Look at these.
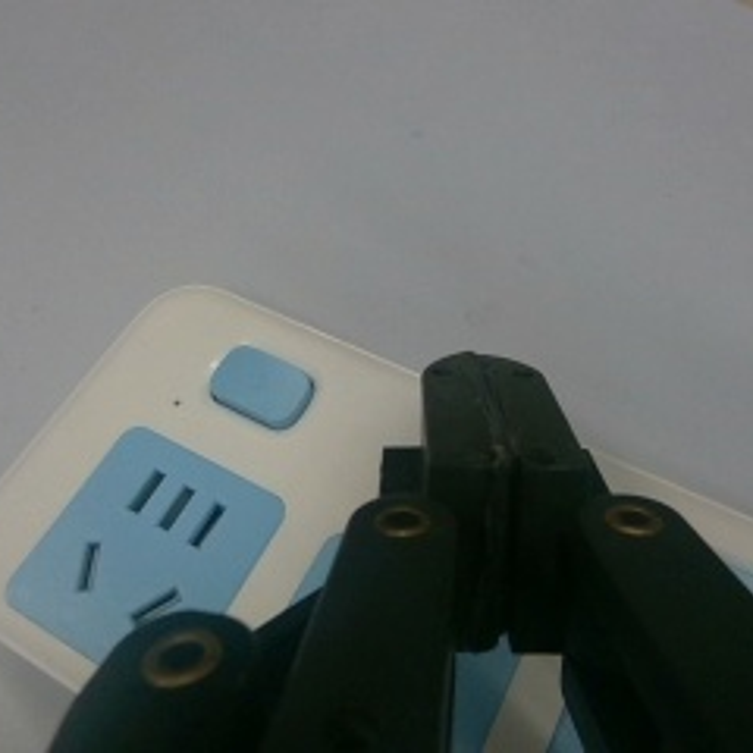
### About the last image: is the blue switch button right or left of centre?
left

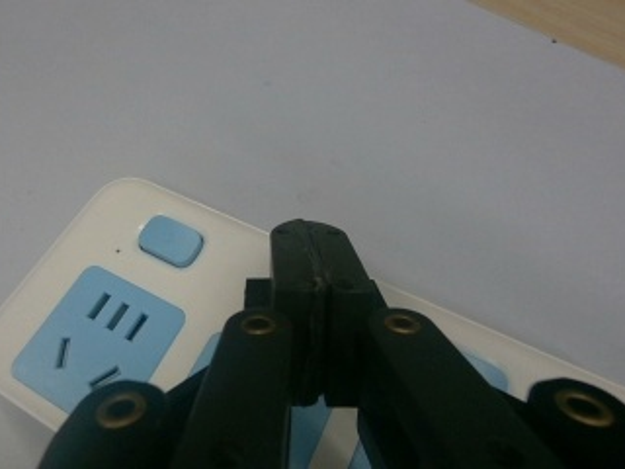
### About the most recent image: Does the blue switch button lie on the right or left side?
left

